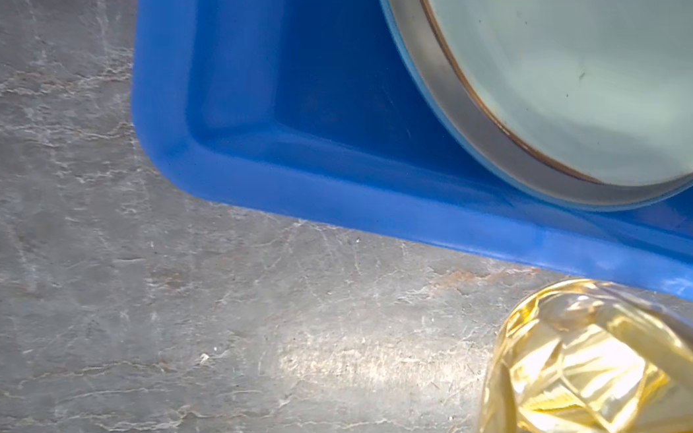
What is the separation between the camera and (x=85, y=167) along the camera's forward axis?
224mm

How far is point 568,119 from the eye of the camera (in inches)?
6.57

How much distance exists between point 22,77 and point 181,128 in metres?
0.132

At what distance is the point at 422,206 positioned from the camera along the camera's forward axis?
4.86 inches

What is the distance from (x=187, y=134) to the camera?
12.2cm

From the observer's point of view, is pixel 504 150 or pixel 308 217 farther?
pixel 504 150

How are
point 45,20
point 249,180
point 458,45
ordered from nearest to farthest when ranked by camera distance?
point 249,180 → point 458,45 → point 45,20

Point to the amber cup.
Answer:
[604,373]

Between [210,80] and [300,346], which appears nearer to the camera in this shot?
[210,80]

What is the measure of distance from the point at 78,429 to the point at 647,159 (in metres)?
0.291

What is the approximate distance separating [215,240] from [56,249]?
0.064m

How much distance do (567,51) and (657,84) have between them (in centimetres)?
4.3

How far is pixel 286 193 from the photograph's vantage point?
0.124 meters

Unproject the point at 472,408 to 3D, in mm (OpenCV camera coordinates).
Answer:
(73, 105, 242)

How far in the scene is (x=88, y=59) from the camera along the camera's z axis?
21.6 centimetres

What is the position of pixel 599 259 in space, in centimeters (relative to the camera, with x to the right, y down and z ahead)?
(7.8, 1.2, 12.4)

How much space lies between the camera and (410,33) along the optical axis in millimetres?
157

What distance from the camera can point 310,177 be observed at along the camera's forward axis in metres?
0.123
